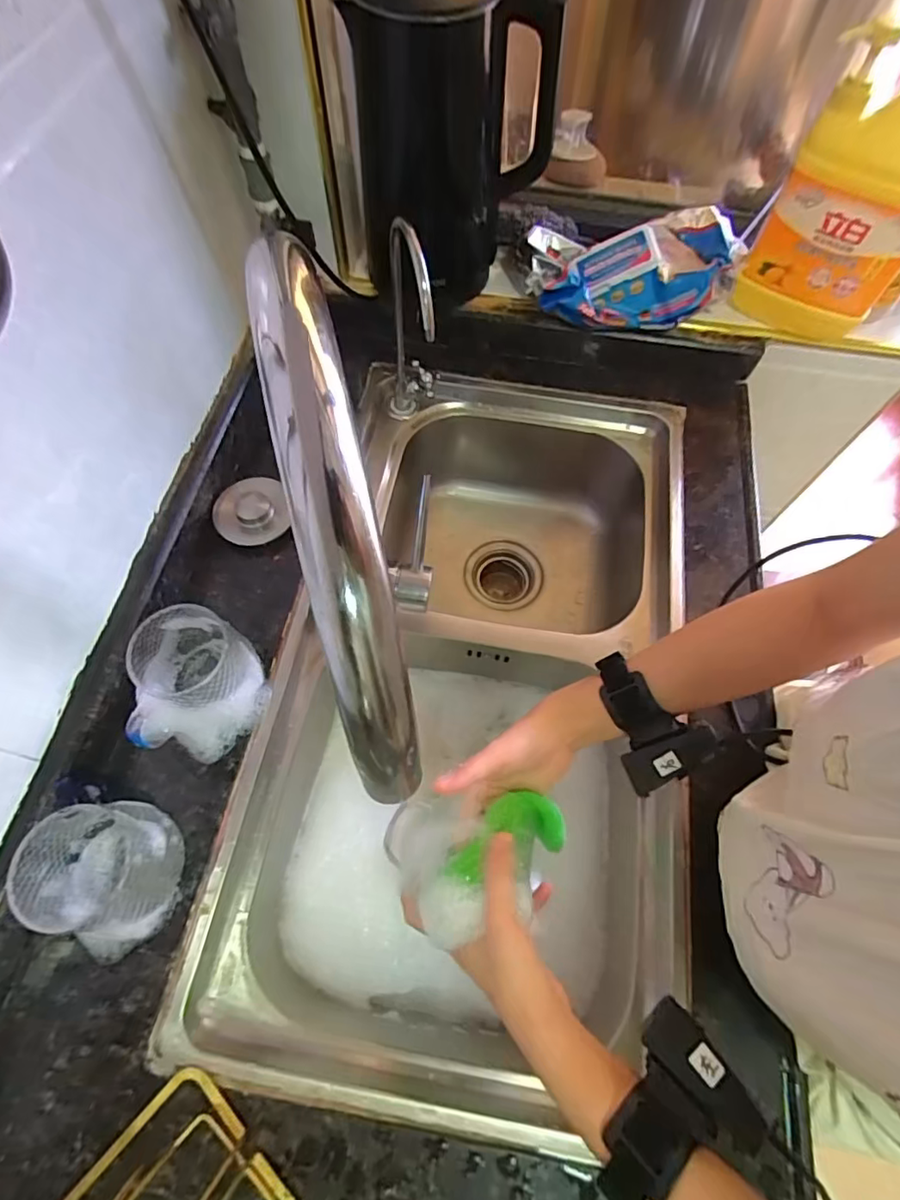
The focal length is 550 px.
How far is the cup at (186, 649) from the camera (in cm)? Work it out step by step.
Opposite edges: (125, 664), (262, 665)
Real size ≈ 12.0 cm
Size in the image = √((262 − 125)² + (665 − 664)²) = 137 px
Depth = focal length × real size / size in the image = 550 × 12.0 / 137 = 48.2 cm
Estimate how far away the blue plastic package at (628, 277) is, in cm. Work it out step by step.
Opposite edges: (542, 311), (730, 221)
Real size ≈ 25.4 cm
Size in the image = √((730 − 542)² + (311 − 221)²) = 208 px
Depth = focal length × real size / size in the image = 550 × 25.4 / 208 = 67.2 cm
